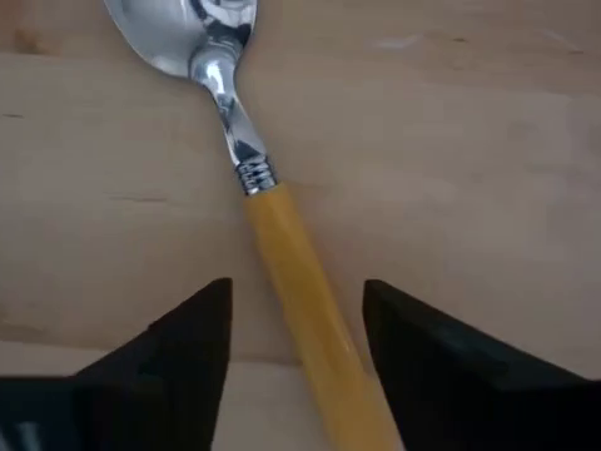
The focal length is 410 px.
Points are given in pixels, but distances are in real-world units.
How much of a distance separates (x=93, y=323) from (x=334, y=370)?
0.077 m

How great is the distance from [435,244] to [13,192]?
13.0cm

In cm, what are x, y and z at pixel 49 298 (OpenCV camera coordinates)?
(-8.0, 2.3, 12.1)

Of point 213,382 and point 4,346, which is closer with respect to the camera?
point 213,382

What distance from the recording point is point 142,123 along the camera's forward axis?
0.117 m

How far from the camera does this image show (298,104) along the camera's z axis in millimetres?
119

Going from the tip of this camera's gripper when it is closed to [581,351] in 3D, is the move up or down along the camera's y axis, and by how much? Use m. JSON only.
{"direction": "down", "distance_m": 0.019}

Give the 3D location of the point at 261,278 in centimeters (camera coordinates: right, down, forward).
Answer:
(-1.2, 1.6, 12.5)

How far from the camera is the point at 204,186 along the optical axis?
12.0 cm

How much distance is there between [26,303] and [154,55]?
8.7cm

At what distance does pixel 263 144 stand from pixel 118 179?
45 mm

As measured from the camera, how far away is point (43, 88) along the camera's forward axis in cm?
11.4

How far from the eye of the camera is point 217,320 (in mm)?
82

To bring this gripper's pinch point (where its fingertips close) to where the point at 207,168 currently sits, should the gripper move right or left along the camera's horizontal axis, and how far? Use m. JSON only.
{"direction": "left", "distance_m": 0.029}

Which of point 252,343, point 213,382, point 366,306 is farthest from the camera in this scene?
point 252,343

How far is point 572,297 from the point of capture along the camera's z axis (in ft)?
0.432

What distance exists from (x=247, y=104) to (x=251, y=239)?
0.132 ft

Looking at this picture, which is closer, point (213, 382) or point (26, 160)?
point (213, 382)

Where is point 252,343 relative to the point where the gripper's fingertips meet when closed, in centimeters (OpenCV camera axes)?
(-1.6, 1.7, 1.6)

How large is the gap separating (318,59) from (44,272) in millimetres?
106

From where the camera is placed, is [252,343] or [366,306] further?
[252,343]

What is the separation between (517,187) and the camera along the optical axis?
126 millimetres

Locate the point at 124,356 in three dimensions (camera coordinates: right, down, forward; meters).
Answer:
(-0.028, 0.021, 0.061)

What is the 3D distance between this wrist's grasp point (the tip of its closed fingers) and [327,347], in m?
0.020

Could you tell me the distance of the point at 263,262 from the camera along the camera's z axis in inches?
4.87

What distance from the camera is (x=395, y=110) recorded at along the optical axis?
0.121 meters

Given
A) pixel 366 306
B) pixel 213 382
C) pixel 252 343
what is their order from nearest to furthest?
pixel 213 382 → pixel 366 306 → pixel 252 343
